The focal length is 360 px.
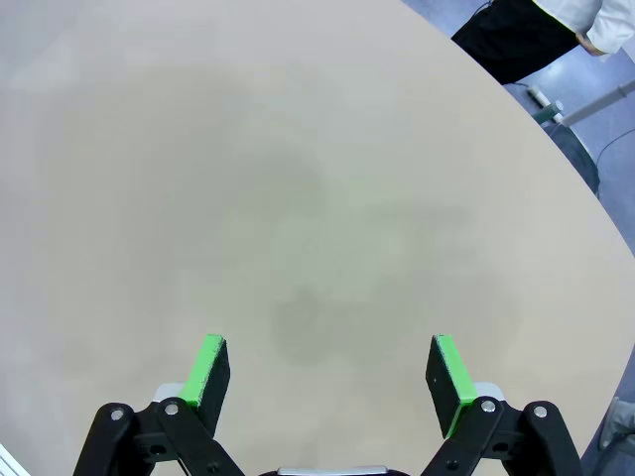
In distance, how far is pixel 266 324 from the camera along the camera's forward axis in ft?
0.835

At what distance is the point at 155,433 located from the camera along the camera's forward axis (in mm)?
85

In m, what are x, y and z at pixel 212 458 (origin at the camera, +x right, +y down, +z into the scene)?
(-0.026, 0.052, 0.074)

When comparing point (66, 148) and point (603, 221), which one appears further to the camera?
point (603, 221)

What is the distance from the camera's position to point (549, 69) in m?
1.507

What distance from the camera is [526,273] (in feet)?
0.986

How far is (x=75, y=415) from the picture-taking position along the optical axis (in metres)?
0.217

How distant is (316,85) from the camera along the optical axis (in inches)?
11.18

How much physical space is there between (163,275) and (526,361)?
0.327 meters

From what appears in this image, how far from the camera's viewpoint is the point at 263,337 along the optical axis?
25.3cm

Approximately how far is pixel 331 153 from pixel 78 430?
0.309 meters

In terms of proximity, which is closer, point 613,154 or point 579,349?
point 579,349

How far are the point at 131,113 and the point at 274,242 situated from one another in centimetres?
16.1

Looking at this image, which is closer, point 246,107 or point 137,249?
point 137,249

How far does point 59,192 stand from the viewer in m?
0.236

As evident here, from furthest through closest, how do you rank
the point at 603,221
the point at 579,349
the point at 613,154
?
the point at 613,154
the point at 603,221
the point at 579,349

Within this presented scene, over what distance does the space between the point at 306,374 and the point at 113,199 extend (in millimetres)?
198

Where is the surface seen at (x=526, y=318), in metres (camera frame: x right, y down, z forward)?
(0.196, 0.069, 0.295)

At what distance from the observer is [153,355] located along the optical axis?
237 mm

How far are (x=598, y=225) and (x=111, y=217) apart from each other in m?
0.497

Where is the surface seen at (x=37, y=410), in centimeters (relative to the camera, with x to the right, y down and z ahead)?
(-23.5, 13.8, 21.0)

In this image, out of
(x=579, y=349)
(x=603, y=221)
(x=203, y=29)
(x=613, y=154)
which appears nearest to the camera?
(x=203, y=29)

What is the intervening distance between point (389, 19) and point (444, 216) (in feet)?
0.684
